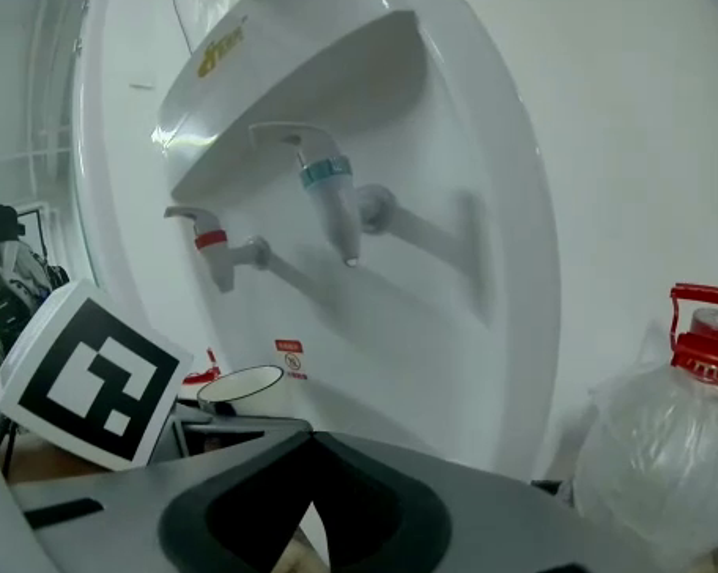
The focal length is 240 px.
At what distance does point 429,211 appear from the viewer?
0.12 m

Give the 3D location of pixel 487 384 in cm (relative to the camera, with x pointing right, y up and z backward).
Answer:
(8.1, -5.9, -13.5)

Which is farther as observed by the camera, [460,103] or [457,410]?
[457,410]

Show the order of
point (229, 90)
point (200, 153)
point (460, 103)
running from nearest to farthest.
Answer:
point (460, 103), point (229, 90), point (200, 153)

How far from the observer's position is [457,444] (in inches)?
6.06

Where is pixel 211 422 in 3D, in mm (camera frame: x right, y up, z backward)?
(-81, -77, -106)

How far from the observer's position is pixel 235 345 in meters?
0.24

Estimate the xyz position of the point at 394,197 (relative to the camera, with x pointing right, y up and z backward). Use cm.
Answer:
(2.0, 4.8, -12.7)

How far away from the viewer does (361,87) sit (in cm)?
11.4

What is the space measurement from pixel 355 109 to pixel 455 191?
7.2 cm

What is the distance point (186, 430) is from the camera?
0.289ft

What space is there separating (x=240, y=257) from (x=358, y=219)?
0.12 meters

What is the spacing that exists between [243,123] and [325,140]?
0.07m

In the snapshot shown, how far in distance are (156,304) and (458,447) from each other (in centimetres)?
69.2

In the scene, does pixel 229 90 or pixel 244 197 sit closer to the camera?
pixel 229 90

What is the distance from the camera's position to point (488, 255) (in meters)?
0.12

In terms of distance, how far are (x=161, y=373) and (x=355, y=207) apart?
4.70 inches

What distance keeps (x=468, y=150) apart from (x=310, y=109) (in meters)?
0.09

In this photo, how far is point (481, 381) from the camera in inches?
5.38

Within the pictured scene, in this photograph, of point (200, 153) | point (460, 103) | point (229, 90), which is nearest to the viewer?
point (460, 103)

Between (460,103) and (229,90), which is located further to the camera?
(229,90)

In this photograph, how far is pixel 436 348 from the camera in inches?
5.69

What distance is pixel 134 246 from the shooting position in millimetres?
452
